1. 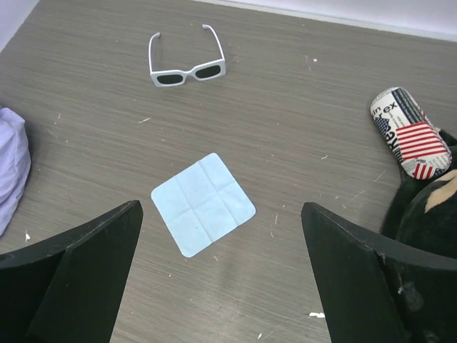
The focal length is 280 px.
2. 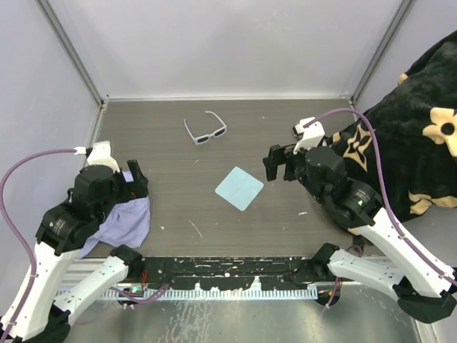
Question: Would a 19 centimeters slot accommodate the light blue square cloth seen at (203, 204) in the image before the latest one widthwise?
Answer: yep

